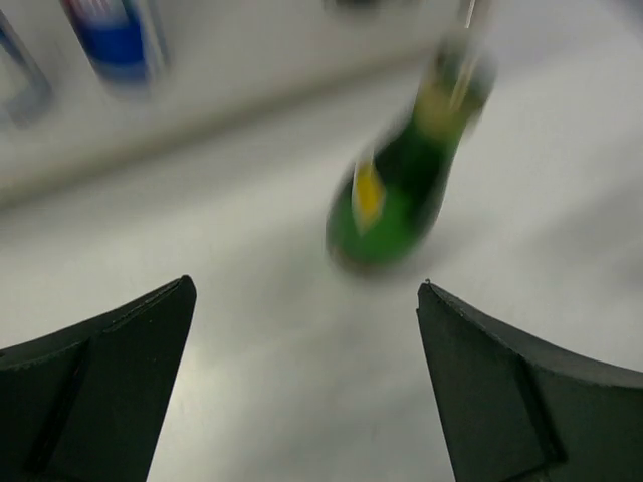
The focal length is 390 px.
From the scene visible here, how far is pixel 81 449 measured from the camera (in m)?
0.082

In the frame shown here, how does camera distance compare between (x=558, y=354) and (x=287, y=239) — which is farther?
(x=287, y=239)

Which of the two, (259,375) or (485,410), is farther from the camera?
(259,375)

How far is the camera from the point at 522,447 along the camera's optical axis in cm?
7.2

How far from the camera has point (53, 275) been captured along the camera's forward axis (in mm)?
278

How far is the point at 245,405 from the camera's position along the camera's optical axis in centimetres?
26.5

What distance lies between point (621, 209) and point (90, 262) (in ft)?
1.516

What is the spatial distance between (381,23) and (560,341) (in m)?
0.298

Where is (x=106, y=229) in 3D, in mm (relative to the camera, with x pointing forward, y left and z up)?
(295, 161, 11)

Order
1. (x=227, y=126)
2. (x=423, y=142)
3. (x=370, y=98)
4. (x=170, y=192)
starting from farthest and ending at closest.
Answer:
(x=370, y=98)
(x=227, y=126)
(x=170, y=192)
(x=423, y=142)

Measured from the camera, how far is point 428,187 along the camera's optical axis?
20.5 cm

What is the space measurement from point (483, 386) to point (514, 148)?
34.8 cm

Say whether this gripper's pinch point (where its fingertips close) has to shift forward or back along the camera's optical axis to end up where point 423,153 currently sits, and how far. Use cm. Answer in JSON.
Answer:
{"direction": "forward", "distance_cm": 3.9}

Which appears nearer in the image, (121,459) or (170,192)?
(121,459)

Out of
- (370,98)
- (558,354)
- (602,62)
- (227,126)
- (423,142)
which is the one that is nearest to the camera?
(558,354)

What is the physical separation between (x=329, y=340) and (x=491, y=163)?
0.746 feet

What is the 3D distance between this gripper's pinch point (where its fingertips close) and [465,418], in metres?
0.071

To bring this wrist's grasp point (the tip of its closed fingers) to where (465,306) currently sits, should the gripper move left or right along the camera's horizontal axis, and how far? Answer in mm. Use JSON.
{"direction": "right", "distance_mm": 49}

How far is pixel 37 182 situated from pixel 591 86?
54.3 cm

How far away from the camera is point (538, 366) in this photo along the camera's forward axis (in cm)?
7.3

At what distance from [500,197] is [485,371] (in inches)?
11.91

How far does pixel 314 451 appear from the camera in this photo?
0.260 meters

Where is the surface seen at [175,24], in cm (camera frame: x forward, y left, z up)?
(29.3, 10.9, 16.5)

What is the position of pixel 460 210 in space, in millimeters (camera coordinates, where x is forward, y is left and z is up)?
(343, -123, 29)

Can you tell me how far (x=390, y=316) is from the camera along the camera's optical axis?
0.301 metres

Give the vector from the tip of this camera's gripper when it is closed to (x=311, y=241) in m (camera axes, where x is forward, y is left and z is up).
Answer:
(0.165, 0.001, 0.019)

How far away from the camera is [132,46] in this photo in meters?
0.245
